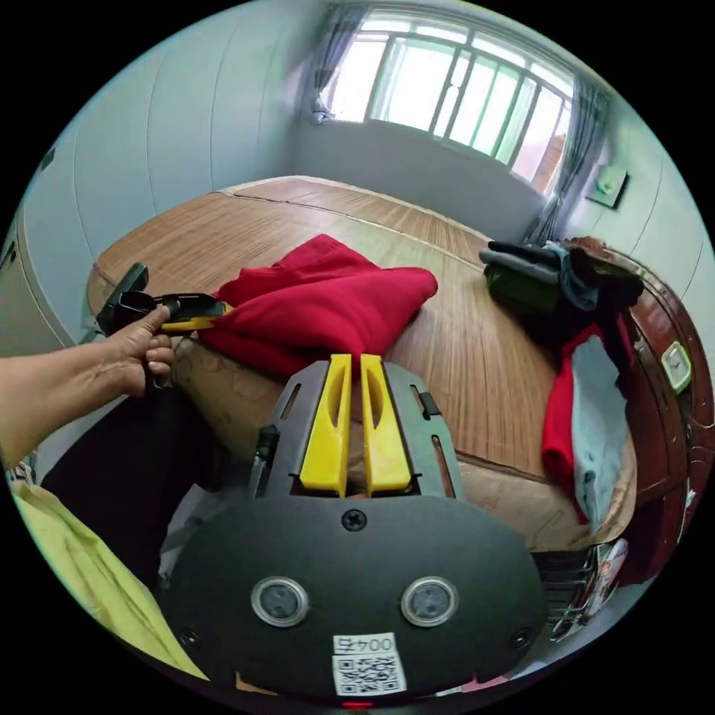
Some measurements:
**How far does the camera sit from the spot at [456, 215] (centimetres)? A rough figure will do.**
155

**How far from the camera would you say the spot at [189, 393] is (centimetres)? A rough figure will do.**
29

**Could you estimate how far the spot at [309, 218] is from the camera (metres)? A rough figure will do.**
0.69

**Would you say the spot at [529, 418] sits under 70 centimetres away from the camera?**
Yes

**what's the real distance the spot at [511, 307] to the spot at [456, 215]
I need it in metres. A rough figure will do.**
1.56

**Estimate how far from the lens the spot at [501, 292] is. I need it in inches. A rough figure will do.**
24

